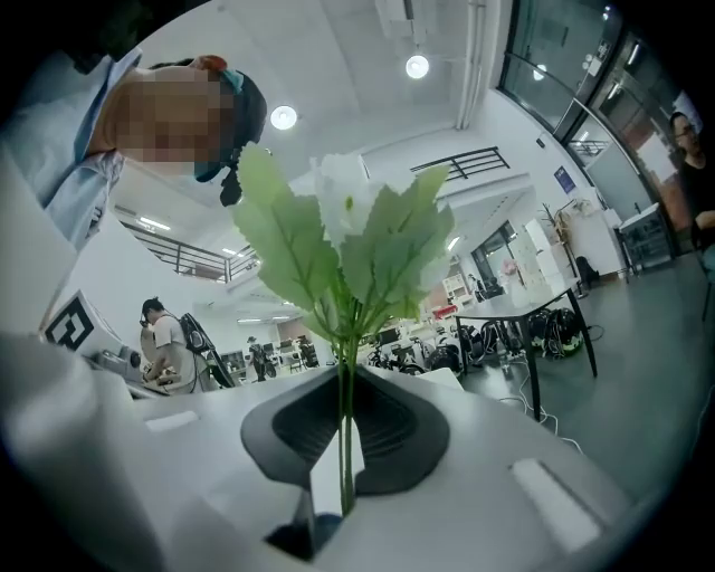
**The spot at pixel <236, 259>: how much farther than the spot at pixel <425, 360>? No need to be exact.**
228 centimetres, approximately.

**What is the depth separation between the spot at pixel <466, 156> and the spot at pixel <295, 163>, the farther of the two? No need to be exact.**
79 centimetres behind.

**checking depth order, the spot at pixel <380, 352> or the spot at pixel <482, 148> nearer the camera?**
The spot at pixel <380, 352> sits closer.

**How much distance separates the camera from the spot at pixel <451, 143>? No need to be exact.**
I'd say 306 centimetres.

